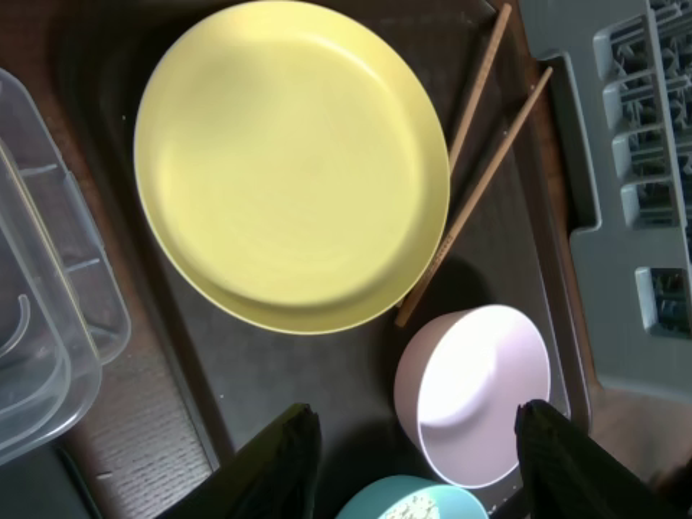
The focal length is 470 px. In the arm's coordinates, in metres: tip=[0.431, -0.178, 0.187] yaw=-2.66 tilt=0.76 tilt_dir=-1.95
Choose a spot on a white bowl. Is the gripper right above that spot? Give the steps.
White bowl: pixel (475, 365)
Where the gripper would land: (202, 325)
Gap right in the image ≈ 0.193 m
Gap up in the image ≈ -0.043 m
Image right, in the arm's axes = (cos(yaw), sin(yaw)) = (cos(-2.66), sin(-2.66)) = (-0.886, -0.463)
Image up, in the arm's axes = (-sin(yaw), cos(yaw)) = (0.463, -0.886)
Move = gap right · image right + gap up · image up = 0.193 · (-0.886, -0.463) + (-0.043) · (0.463, -0.886) = (-0.191, -0.051) m
Goal = tip + move = (0.431, -0.178) + (-0.191, -0.051) = (0.240, -0.229) m
Length of the move = √((-0.191)² + (-0.051)²) = 0.198 m
Lined up (within 0.02 m)? 0.198 ≥ 0.02, so no
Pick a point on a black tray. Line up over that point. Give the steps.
Black tray: pixel (254, 369)
Where the gripper would land: (202, 325)
Gap right in the image ≈ 0.029 m
Gap up in the image ≈ -0.027 m
Image right, in the arm's axes = (cos(yaw), sin(yaw)) = (cos(-2.66), sin(-2.66)) = (-0.886, -0.463)
Image up, in the arm's axes = (-sin(yaw), cos(yaw)) = (0.463, -0.886)
Move = gap right · image right + gap up · image up = 0.029 · (-0.886, -0.463) + (-0.027) · (0.463, -0.886) = (-0.038, 0.010) m
Goal = tip + move = (0.431, -0.178) + (-0.038, 0.010) = (0.393, -0.168) m
Length of the move = √((-0.038)² + 0.010²) = 0.039 m
Lined up to begin with (within 0.02 m)? 0.039 ≥ 0.02, so no
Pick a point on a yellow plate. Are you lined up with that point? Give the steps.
Yellow plate: pixel (291, 153)
Where the gripper would land: (202, 325)
Gap right in the image ≈ 0.048 m
Gap up in the image ≈ 0.098 m
Image right, in the arm's axes = (cos(yaw), sin(yaw)) = (cos(-2.66), sin(-2.66)) = (-0.886, -0.463)
Image up, in the arm's axes = (-sin(yaw), cos(yaw)) = (0.463, -0.886)
Move = gap right · image right + gap up · image up = 0.048 · (-0.886, -0.463) + 0.098 · (0.463, -0.886) = (0.003, -0.109) m
Goal = tip + move = (0.431, -0.178) + (0.003, -0.109) = (0.434, -0.287) m
Length of the move = √(0.003² + (-0.109)²) = 0.109 m
Lined up (within 0.02 m)? 0.109 ≥ 0.02, so no
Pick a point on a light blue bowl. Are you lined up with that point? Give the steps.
Light blue bowl: pixel (391, 489)
Where the gripper would land: (202, 325)
Gap right in the image ≈ 0.103 m
Gap up in the image ≈ -0.105 m
Image right, in the arm's axes = (cos(yaw), sin(yaw)) = (cos(-2.66), sin(-2.66)) = (-0.886, -0.463)
Image up, in the arm's axes = (-sin(yaw), cos(yaw)) = (0.463, -0.886)
Move = gap right · image right + gap up · image up = 0.103 · (-0.886, -0.463) + (-0.105) · (0.463, -0.886) = (-0.140, 0.045) m
Goal = tip + move = (0.431, -0.178) + (-0.140, 0.045) = (0.291, -0.133) m
Length of the move = √((-0.140)² + 0.045²) = 0.147 m
Lined up (within 0.02 m)? 0.147 ≥ 0.02, so no
